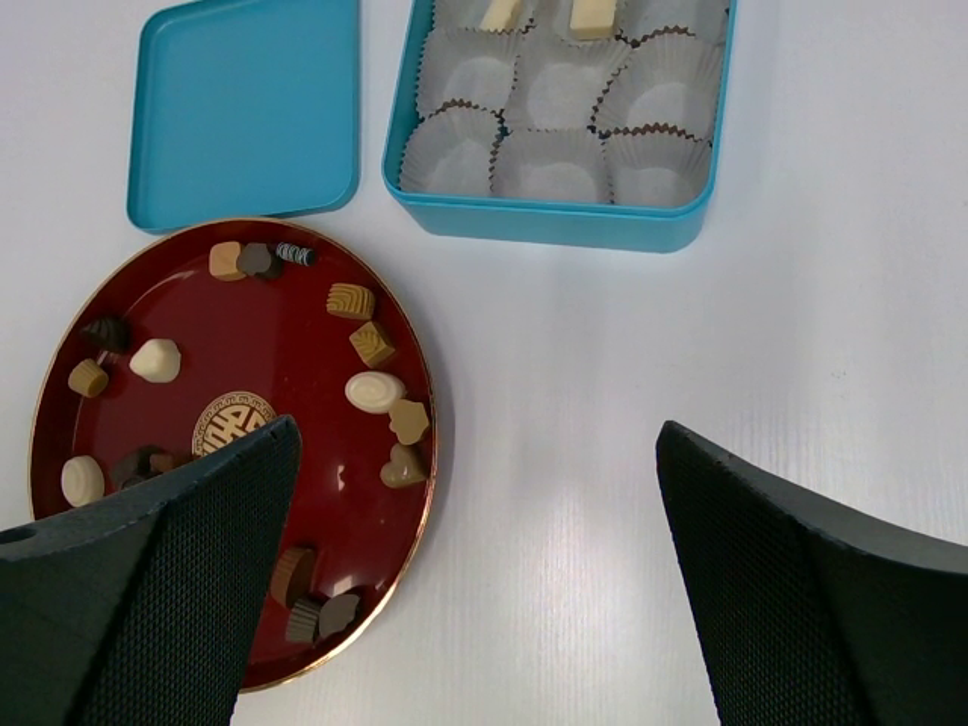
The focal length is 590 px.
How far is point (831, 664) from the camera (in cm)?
7.5
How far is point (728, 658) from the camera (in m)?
0.11
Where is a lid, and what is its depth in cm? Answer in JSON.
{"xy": [250, 106], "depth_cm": 44.1}
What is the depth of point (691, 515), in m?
0.12
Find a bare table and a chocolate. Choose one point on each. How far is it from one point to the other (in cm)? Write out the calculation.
Bare table: pixel (605, 394), depth ≈ 34.9 cm
Chocolate: pixel (372, 344), depth ≈ 36.9 cm
Gap in the image plane ≈ 14.4 cm
Depth gap = 36.9 − 34.9 = 2.0 cm
Total distance = √(gap in the image plane² + depth gap²) = √(14.4² + 2.0²) = 14.5 cm
